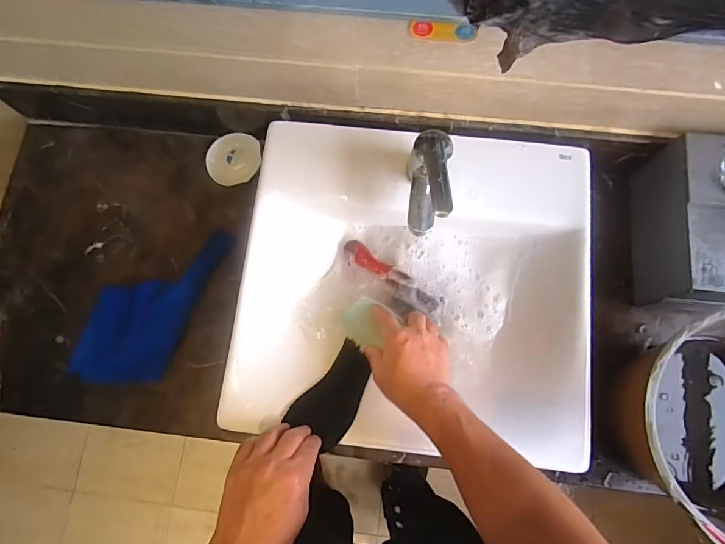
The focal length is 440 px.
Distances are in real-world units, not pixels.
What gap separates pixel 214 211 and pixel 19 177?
35.3 centimetres

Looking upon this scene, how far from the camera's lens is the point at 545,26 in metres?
0.445

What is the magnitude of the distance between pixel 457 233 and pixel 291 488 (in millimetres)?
406

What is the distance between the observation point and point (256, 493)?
1.388ft

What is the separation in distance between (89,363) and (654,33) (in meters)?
0.831

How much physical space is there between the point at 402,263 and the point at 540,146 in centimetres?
25.5

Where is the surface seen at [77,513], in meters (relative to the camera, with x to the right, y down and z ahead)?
(-0.820, 0.692, 1.271)

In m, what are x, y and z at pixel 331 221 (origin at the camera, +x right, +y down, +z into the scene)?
(-0.047, -0.076, 0.658)

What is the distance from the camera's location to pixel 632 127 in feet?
2.106

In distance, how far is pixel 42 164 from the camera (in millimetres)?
772

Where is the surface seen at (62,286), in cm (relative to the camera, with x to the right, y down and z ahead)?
(-49.1, 2.4, 72.4)

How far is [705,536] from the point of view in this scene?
45.0cm

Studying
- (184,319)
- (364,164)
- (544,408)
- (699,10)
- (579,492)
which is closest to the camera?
(699,10)

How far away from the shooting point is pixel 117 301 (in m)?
0.679

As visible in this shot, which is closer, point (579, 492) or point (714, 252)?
point (714, 252)

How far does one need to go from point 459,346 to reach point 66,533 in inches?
52.51

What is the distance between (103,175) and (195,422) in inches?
17.94

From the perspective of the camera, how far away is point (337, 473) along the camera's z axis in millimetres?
1245

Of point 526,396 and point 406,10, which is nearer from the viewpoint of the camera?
point 406,10

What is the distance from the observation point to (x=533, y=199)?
62.5 cm

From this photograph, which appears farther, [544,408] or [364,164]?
[364,164]

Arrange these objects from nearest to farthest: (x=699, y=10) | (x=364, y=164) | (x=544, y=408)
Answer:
(x=699, y=10) → (x=544, y=408) → (x=364, y=164)

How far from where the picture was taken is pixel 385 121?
68.1cm
